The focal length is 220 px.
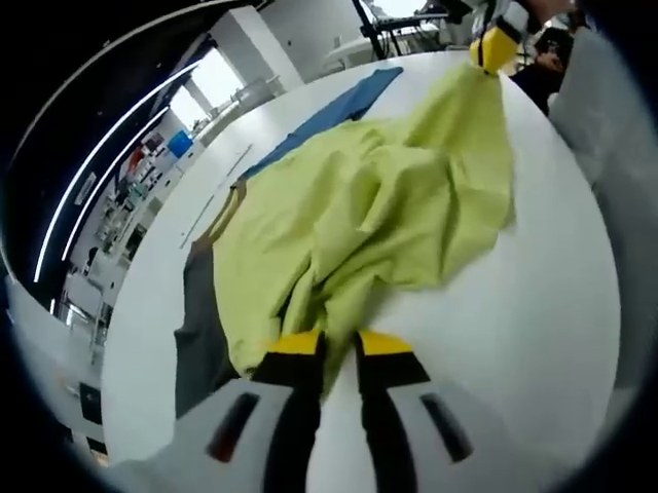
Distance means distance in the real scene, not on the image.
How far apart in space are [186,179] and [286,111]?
0.50 m

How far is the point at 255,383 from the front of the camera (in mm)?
62

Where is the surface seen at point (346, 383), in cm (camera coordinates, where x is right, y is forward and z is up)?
(0.6, 11.5, -8.9)

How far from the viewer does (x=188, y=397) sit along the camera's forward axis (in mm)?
145

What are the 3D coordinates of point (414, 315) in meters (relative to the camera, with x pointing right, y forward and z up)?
(0.047, 0.122, -0.045)

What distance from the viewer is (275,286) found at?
0.553ft

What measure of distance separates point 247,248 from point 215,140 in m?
0.97

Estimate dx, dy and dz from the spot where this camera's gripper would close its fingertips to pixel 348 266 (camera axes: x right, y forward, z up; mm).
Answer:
(9, 19, 34)

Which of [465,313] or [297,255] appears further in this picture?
[297,255]

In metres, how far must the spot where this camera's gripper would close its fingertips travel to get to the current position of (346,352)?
0.02

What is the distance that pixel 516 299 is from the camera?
0.10 meters

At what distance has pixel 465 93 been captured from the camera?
12.9 centimetres

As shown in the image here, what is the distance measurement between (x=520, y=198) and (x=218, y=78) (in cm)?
610.3

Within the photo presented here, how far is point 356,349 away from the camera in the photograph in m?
0.12

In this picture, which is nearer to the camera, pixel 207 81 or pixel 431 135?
pixel 431 135

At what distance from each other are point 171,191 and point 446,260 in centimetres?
235.8

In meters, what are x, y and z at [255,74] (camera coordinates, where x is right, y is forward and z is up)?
(-1.602, 3.043, 3.251)

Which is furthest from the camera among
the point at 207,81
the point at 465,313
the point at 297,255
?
the point at 207,81

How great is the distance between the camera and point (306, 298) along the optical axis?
0.458 ft

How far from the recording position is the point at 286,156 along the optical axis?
11.15 inches

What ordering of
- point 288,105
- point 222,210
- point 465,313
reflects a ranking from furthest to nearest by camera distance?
point 288,105 > point 222,210 > point 465,313

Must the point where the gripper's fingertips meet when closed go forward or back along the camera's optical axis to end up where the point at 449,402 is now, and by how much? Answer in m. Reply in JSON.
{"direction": "back", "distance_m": 0.076}

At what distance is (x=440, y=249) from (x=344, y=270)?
6.5 centimetres

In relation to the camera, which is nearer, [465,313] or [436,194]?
[465,313]

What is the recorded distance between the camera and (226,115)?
218.5 centimetres

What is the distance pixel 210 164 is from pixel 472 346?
741mm

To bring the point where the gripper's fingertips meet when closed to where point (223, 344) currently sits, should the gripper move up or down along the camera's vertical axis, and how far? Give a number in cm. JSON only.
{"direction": "down", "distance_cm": 4.5}
